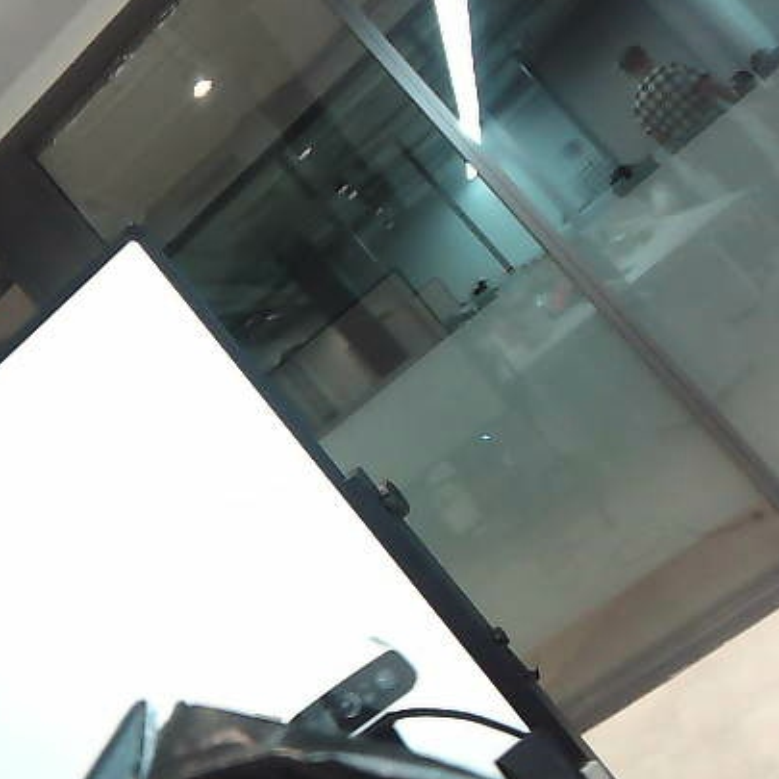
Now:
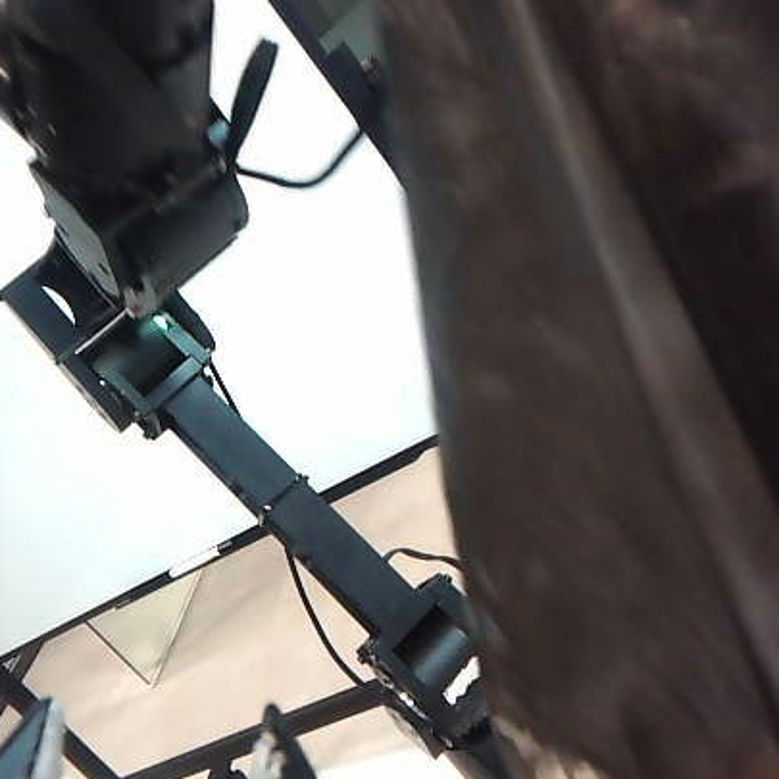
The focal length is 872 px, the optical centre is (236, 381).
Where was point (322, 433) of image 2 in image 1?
out of view
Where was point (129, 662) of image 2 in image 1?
out of view
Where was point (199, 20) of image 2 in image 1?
moved
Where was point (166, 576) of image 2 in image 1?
out of view
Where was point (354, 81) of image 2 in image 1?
[373, 504]
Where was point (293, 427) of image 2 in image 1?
out of view
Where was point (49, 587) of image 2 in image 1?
out of view
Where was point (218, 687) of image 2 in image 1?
out of view
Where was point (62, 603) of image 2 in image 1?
out of view
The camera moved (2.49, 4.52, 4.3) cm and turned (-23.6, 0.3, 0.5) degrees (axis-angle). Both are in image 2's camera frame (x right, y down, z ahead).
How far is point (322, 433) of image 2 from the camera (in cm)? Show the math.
Match in image 1: out of view, so can't triangulate
Depth by eye ≈ 114.0 cm
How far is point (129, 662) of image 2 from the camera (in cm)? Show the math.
Match in image 1: out of view, so can't triangulate
Depth by eye ≈ 268.6 cm
